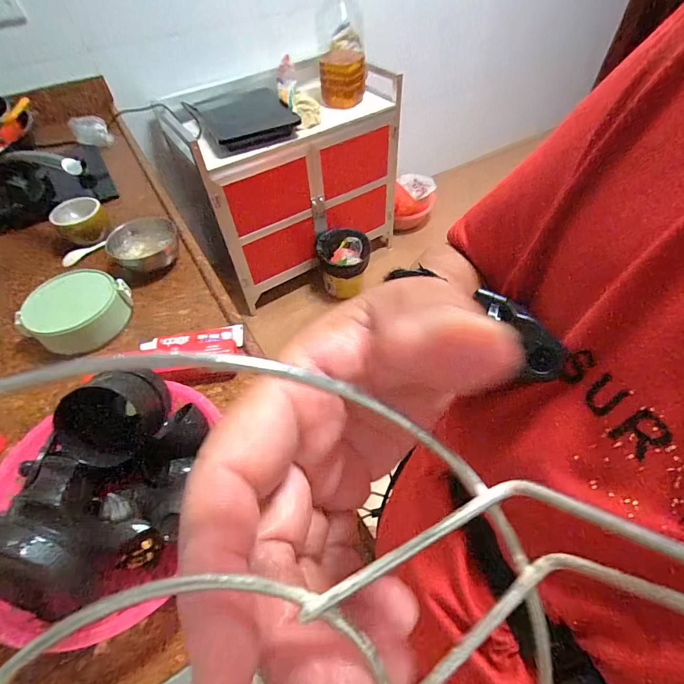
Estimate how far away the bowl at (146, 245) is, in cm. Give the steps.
Edge pixels: (104, 245), (179, 245)
Physical span: about 14.3 cm
Span in the image = 179 - 104 = 75 px
Focal length: about 370 px
Distance from the camera = focal length * physical span / span in the image = 370 * 14.3 / 75 = 70.5 cm
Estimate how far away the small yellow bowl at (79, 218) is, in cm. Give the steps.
Edge pixels: (48, 220), (109, 220)
Physical span: about 12.4 cm
Span in the image = 109 - 48 = 61 px
Distance from the camera = focal length * physical span / span in the image = 370 * 12.4 / 61 = 75.2 cm
